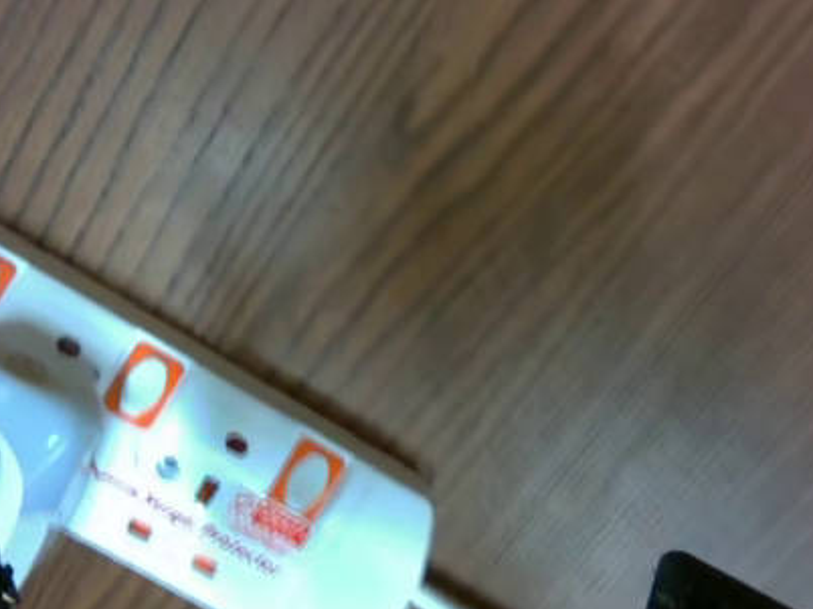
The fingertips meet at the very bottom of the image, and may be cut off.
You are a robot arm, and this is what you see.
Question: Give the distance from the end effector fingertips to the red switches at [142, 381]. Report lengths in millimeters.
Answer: 109 mm, roughly.

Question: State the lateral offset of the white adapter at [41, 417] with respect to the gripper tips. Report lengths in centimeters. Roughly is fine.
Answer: From here, 7 cm left.

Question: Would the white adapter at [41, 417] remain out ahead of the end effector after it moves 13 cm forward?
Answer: Nope

